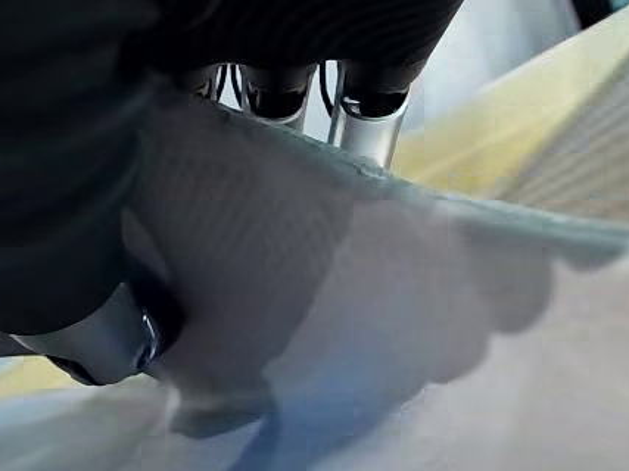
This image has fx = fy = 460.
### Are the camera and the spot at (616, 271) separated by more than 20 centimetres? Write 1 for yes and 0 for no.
0

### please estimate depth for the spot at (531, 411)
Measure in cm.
9.3 centimetres

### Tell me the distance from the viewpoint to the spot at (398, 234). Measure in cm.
9.8 centimetres

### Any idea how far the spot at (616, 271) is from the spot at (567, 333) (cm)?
1.4 centimetres

